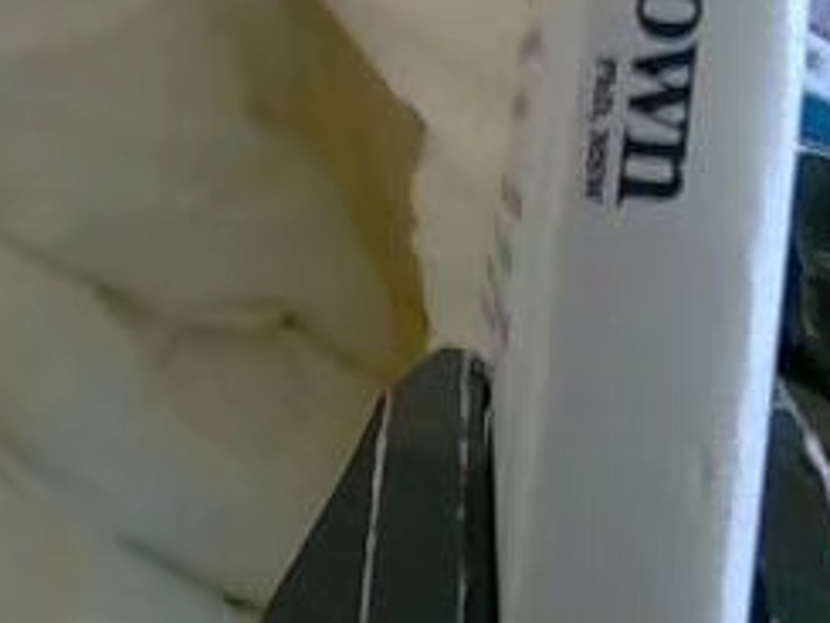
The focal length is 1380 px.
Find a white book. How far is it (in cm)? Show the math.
Pixel: (638, 262)
Endpoints: (522, 102), (795, 130)
Size in the image = sqrt((795 - 522)^2 + (130 - 102)^2) = 274 px
Physical size ≈ 1.4 cm
Depth = focal length * physical size / size in the image = 1380 * 1.4 / 274 = 7.1 cm
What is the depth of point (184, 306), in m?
0.28
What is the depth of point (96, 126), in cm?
27.1
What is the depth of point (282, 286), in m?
0.30
